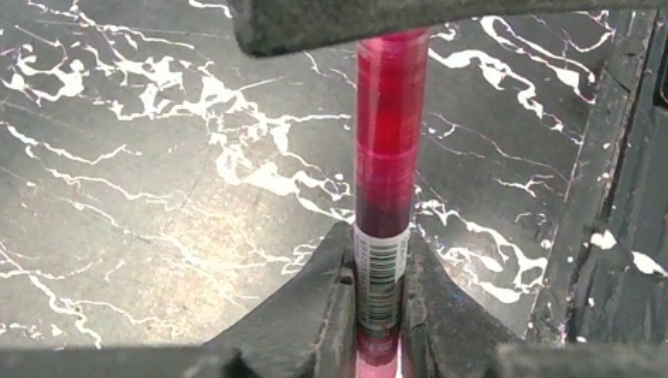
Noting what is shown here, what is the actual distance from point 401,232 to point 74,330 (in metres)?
0.280

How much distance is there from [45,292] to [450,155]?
0.251m

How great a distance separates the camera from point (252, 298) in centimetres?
35.3

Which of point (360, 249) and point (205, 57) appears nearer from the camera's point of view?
point (360, 249)

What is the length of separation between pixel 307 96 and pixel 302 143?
1.34 inches

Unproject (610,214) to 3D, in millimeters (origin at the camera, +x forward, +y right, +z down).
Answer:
(411, 192, 18)

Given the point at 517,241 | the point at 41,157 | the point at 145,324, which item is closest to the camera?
the point at 145,324

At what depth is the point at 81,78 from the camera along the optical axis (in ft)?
1.256

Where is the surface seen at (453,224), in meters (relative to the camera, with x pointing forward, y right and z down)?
(0.387, 0.077, 0.022)

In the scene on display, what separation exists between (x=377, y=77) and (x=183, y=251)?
0.967 ft

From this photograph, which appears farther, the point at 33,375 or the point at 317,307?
the point at 317,307

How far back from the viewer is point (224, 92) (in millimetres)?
395

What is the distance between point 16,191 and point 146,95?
0.090m

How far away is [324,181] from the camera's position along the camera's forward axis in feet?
1.261

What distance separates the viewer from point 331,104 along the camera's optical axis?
404 millimetres

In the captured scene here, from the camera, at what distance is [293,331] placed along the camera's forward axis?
8.5cm

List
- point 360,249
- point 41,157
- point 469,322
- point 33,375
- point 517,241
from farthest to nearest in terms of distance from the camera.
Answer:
point 517,241, point 41,157, point 360,249, point 469,322, point 33,375

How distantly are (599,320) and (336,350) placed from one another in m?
0.342

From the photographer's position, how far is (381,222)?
0.329 feet

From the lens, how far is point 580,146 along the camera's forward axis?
1.398 feet

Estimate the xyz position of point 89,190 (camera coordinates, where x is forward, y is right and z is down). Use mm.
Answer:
(360, -137, 0)

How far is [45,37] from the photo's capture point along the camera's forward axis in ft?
1.275

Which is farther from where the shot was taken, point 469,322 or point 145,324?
point 145,324
